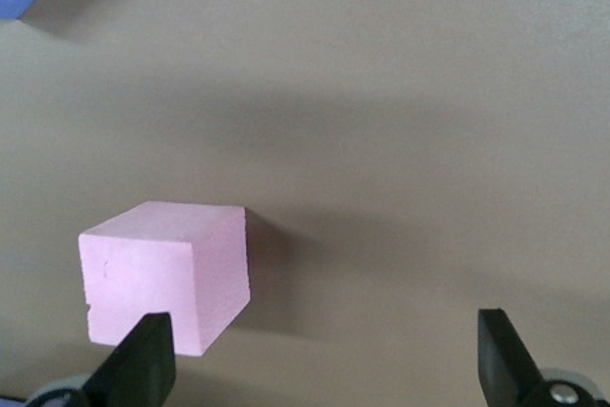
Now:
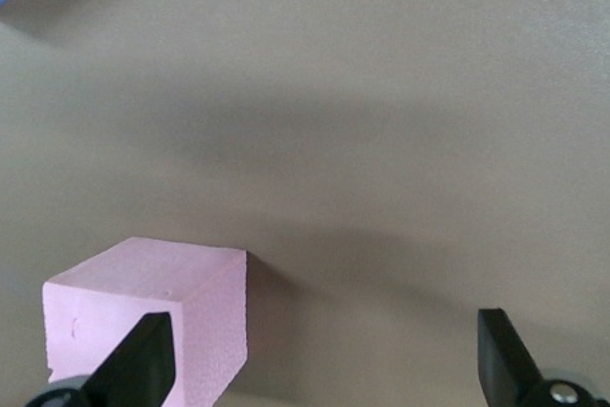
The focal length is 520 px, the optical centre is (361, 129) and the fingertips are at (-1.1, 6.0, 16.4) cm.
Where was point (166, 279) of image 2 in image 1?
[177, 228]
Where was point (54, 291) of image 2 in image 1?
[88, 240]
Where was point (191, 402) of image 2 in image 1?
[204, 326]
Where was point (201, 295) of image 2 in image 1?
[207, 239]
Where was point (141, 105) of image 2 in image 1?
[150, 90]
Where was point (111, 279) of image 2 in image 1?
[134, 229]
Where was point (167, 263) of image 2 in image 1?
[179, 217]
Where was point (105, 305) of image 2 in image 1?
[129, 250]
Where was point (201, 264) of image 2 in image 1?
[206, 217]
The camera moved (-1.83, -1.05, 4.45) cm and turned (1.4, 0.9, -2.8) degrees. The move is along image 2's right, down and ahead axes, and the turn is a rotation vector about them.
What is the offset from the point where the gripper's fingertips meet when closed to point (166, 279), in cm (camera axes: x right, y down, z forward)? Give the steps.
Same point in image 1: (177, 228)
Lens distortion: small
With the camera's turn undone = (177, 228) rotated by (-1.4, -0.9, 2.8) degrees = (162, 232)
Disparity in y = 232 - 279 = -47 px
Pixels from centre = 232 - 129 = 103 px
Depth = (focal length * move down - pixels from centre * move ahead) / disparity = (520 * (-1.05) - 103 * 4.45) / (-47) = (-546 - 458.35) / (-47) = -1004.35 / (-47) = 21.4 cm
Right of the camera = (x - centre x) * depth / focal length = (166 - 361) * 21.4 / 520 = -8.0 cm
Down from the camera = (y - centre y) * depth / focal length = (279 - 129) * 21.4 / 520 = 6.2 cm
Offset = (right, down, depth) - fingertips = (-8.0, 6.2, 21.4) - (-1.1, 6.0, 16.4) = (-6.9, 0.2, 5.0) cm
If I closed now, would that point be between the fingertips? no
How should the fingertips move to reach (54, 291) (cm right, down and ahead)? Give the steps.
Same point in image 1: (88, 240)
Lens distortion: small
With the camera's turn undone = (88, 240) rotated by (-1.4, -0.9, 2.8) degrees = (71, 240)
Disparity in y = 240 - 291 = -51 px
Pixels from centre = 240 - 129 = 111 px
Depth = (focal length * move down - pixels from centre * move ahead) / disparity = (520 * (-1.05) - 111 * 4.45) / (-51) = (-546 - 493.95) / (-51) = -1039.95 / (-51) = 20.4 cm
Right of the camera: about -12.2 cm
Down from the camera: about 6.4 cm
Offset = (right, down, depth) - fingertips = (-12.2, 6.4, 20.4) - (-1.1, 6.0, 16.4) = (-11.1, 0.4, 4.0) cm
If I closed now, would that point be between the fingertips? no
